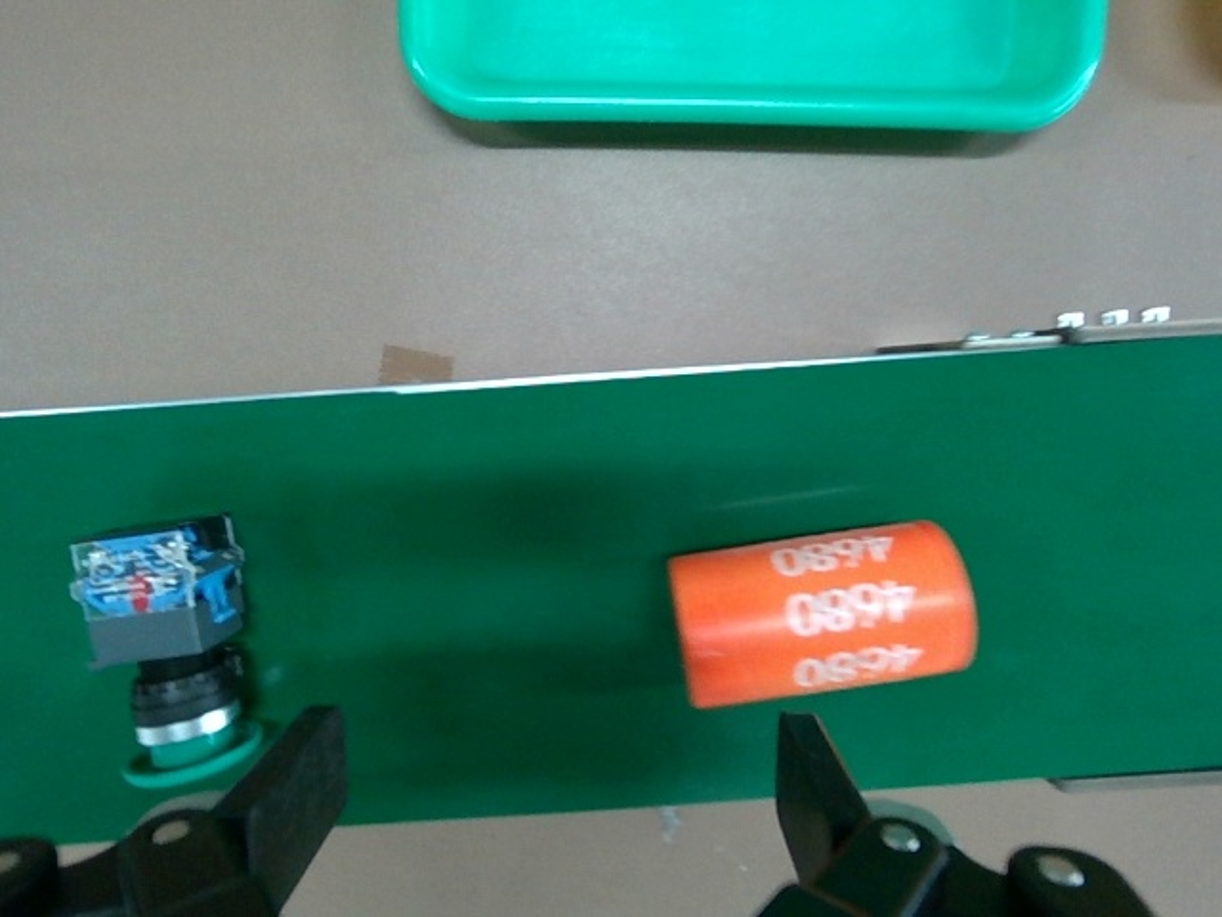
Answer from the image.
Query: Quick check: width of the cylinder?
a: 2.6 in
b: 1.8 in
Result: b: 1.8 in
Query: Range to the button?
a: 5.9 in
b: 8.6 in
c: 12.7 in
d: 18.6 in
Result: b: 8.6 in
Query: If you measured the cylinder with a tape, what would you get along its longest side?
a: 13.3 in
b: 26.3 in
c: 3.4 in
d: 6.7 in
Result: c: 3.4 in
